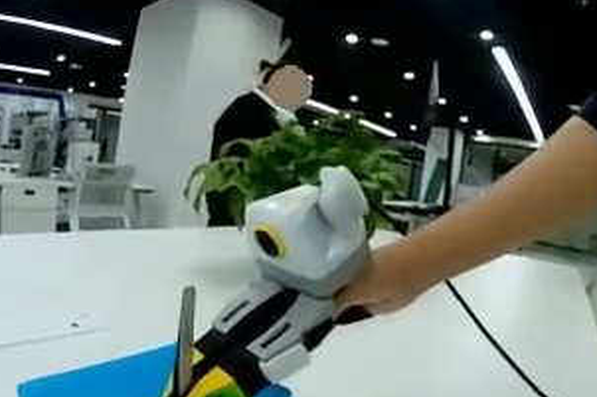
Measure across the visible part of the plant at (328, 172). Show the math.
Physical size ≈ 40.8 cm
Endpoints: (197, 166), (404, 176)
Size in pixels = sqrt((404 - 197)^2 + (176 - 166)^2) = 207 px
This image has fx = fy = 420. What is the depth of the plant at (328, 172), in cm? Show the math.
Distance = focal length * physical size / size in pixels = 420 * 40.8 / 207 = 82.8 cm
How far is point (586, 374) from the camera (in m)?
0.467
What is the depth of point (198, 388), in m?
0.253
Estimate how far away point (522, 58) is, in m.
4.184
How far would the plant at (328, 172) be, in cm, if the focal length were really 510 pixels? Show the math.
Distance = focal length * physical size / size in pixels = 510 * 40.8 / 207 = 100.5 cm
